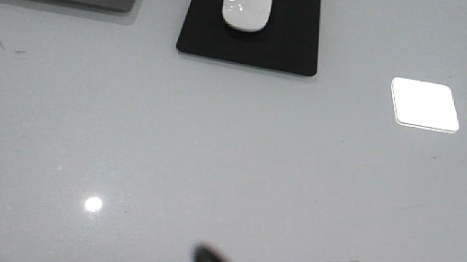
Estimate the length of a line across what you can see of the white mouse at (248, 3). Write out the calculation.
Physical size: about 5.8 cm
Edges: (223, 0), (271, 7)
Size in pixels = sqrt((271 - 223)^2 + (7 - 0)^2) = 49 px
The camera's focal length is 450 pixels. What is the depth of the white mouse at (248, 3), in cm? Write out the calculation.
Distance = focal length * physical size / size in pixels = 450 * 5.8 / 49 = 53.3 cm
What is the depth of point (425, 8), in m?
0.65
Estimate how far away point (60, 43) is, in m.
0.50
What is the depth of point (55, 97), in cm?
45.5
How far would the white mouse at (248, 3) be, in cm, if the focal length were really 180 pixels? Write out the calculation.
Distance = focal length * physical size / size in pixels = 180 * 5.8 / 49 = 21.3 cm
